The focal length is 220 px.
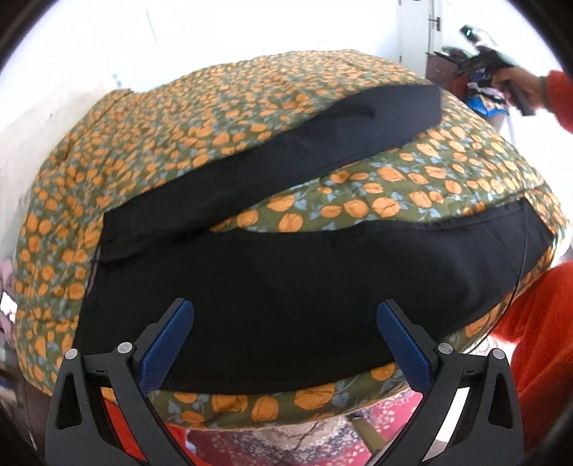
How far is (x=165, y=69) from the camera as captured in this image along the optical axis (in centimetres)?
108.8

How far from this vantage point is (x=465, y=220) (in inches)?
10.20

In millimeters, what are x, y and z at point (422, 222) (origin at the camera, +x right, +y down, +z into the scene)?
(206, -20, 278)

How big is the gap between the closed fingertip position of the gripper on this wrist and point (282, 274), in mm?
133

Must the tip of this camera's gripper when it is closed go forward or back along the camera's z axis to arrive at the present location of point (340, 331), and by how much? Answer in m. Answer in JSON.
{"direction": "forward", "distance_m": 0.083}

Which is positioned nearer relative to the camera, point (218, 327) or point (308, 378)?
point (308, 378)

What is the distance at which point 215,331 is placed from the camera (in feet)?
0.779

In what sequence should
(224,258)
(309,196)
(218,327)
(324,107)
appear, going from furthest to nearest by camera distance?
1. (324,107)
2. (309,196)
3. (224,258)
4. (218,327)

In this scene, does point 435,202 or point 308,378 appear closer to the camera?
point 308,378

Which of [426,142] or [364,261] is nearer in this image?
[364,261]

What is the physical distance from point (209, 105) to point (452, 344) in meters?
0.964

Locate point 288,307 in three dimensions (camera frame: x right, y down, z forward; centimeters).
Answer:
(0.7, 8.0, 23.9)

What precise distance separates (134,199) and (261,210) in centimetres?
32.9

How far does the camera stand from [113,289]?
0.288 meters

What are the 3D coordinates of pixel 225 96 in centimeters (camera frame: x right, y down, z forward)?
(-23.1, -57.1, 75.0)

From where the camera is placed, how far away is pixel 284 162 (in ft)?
1.251

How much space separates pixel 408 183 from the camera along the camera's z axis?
0.331 meters

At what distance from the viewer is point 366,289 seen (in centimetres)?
23.1

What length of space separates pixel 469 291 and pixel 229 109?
76.3cm

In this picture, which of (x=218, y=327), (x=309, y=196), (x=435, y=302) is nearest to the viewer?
(x=435, y=302)

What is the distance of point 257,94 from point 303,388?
825 mm

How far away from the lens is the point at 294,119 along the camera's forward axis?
0.507m

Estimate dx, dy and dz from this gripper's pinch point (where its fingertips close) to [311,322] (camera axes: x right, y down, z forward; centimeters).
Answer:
(3.2, 5.8, 9.5)

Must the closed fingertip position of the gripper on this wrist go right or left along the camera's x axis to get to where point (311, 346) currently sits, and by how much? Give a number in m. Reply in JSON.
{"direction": "right", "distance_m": 0.031}

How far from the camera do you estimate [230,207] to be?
1.151ft

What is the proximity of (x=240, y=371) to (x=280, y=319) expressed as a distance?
0.078 meters

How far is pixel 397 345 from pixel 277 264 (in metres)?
0.198
